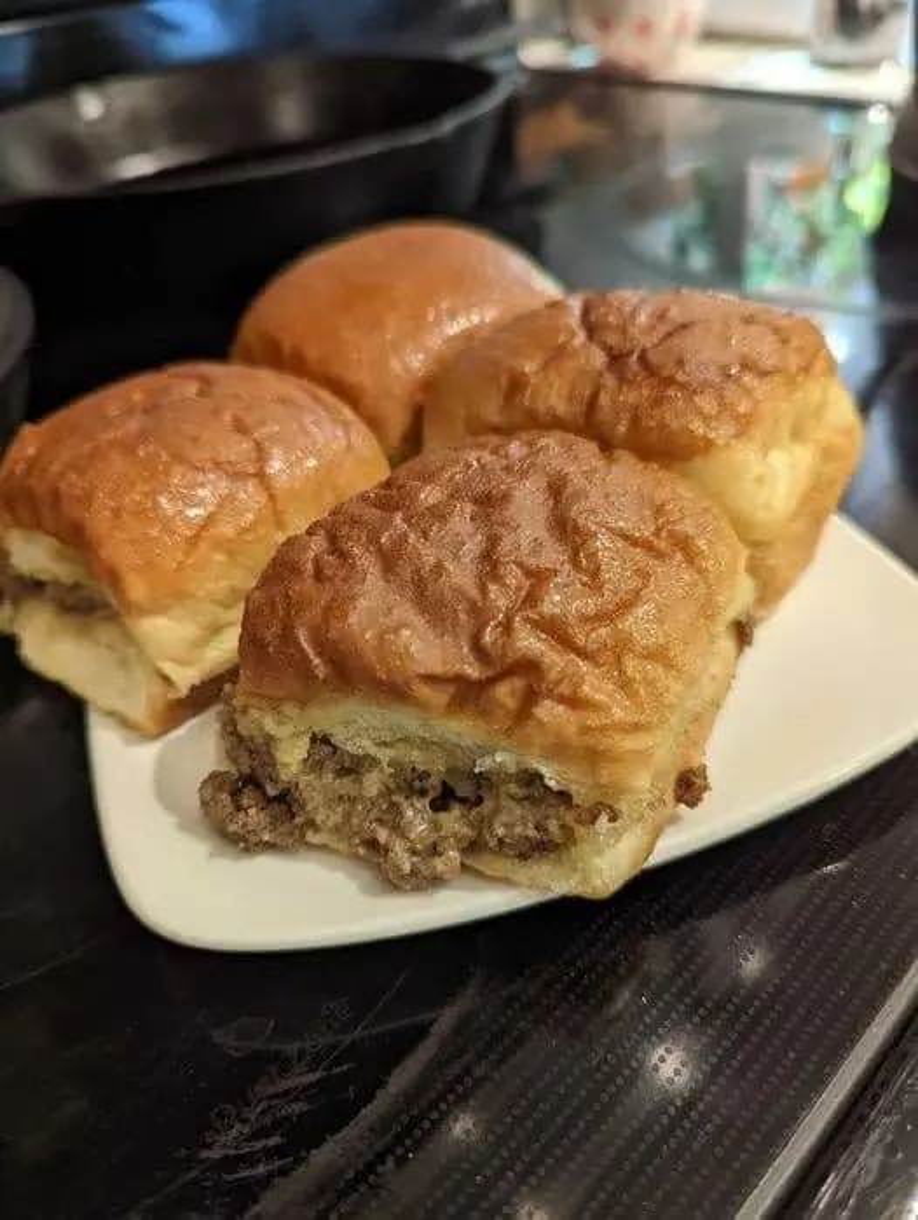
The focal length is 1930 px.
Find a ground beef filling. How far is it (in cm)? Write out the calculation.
Location: (390, 810)
Edge pixels: (201, 793), (613, 817)
Span in pixels = √((613 - 201)² + (817 - 793)²) = 413 px
Physical span ≈ 5.4 cm
Distance from the camera = focal length · physical span / span in pixels = 1930 · 5.4 / 413 = 25.2 cm
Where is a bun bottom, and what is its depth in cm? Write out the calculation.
Location: (452, 793)
Edge pixels: (201, 788), (698, 798)
Span in pixels = √((698 - 201)² + (798 - 788)²) = 497 px
Physical span ≈ 6.5 cm
Distance from the camera = focal length · physical span / span in pixels = 1930 · 6.5 / 497 = 25.2 cm
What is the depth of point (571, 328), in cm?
29.7
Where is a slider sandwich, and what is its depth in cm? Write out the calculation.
Location: (489, 669)
Edge pixels: (201, 795), (740, 559)
Span in pixels = √((740 - 201)² + (795 - 559)²) = 588 px
Physical span ≈ 7.6 cm
Distance from the camera = focal length · physical span / span in pixels = 1930 · 7.6 / 588 = 24.9 cm
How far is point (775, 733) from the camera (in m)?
0.270
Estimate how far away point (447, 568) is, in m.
0.249
